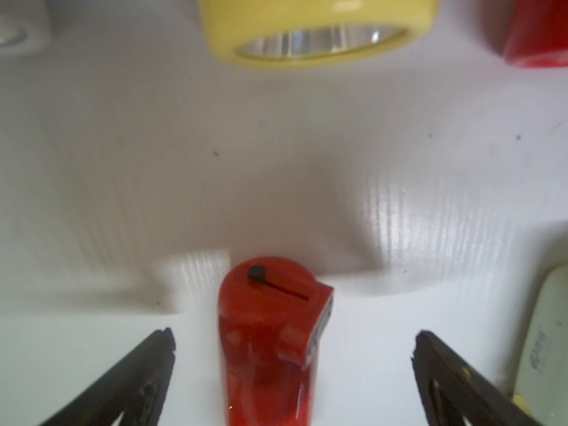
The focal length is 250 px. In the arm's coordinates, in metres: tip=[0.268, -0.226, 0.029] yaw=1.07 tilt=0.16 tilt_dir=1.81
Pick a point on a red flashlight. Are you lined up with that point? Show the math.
Red flashlight: at (273, 300)
Where the gripper would land: (293, 344)
Error right in the picture ~ -0.008 m
Error up in the picture ~ 0.022 m
Picture right, in the arm's axes = (cos(yaw), sin(yaw)) = (cos(1.07), sin(1.07)) = (0.480, 0.877)
Picture up, in the arm's axes = (-sin(yaw), cos(yaw)) = (-0.877, 0.480)
Move = error right * picture right + error up * picture up = -0.008 * (0.480, 0.877) + 0.022 * (-0.877, 0.480) = (-0.023, 0.004) m
Goal = tip + move = (0.268, -0.226) + (-0.023, 0.004) = (0.245, -0.222) m
Distance to move = sqrt((-0.023)**2 + 0.004**2) = 0.023 m
Lined up (within 0.02 m)? 0.023 >= 0.02, so no
